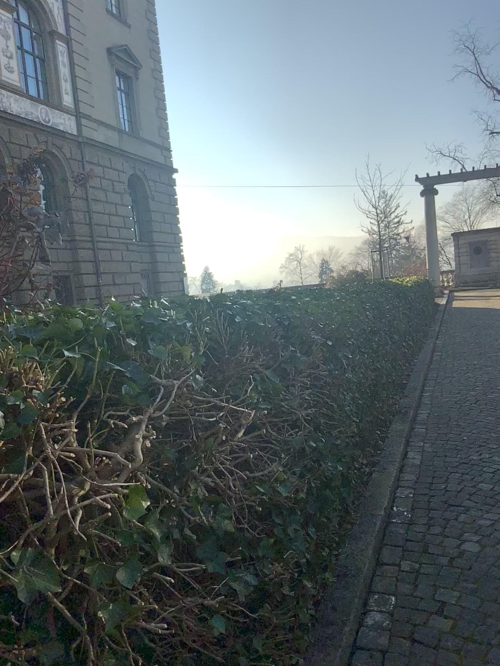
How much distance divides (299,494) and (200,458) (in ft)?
2.59

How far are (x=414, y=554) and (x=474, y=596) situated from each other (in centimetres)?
44

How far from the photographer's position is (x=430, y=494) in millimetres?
3734

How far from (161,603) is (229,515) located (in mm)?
439

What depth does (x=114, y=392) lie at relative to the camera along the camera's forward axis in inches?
53.1

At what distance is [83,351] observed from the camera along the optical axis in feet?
4.34

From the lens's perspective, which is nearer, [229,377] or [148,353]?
[148,353]

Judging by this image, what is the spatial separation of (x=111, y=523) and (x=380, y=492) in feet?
9.36

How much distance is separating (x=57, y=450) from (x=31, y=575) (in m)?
0.24

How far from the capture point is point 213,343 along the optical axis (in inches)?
83.6

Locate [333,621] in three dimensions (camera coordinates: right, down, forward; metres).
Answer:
(0.36, 1.27, 2.36)

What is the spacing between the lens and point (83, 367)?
1320 millimetres

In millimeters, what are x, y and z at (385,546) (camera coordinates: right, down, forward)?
(760, 1229, 3078)

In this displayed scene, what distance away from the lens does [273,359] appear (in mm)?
2482

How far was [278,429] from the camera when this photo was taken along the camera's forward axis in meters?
2.34

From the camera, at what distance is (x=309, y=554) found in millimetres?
2428

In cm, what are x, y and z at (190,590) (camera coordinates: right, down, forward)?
(-16, 72, 150)

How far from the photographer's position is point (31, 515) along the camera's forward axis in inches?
45.5

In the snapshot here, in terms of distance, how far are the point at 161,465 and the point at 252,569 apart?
0.58 metres
